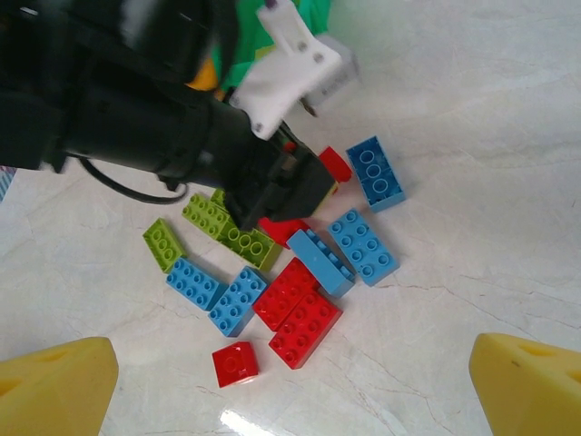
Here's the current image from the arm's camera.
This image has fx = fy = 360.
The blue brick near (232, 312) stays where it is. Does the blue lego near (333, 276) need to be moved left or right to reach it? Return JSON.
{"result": "left"}
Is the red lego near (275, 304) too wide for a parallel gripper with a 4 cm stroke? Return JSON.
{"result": false}
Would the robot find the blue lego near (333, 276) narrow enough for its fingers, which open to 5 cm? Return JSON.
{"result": true}
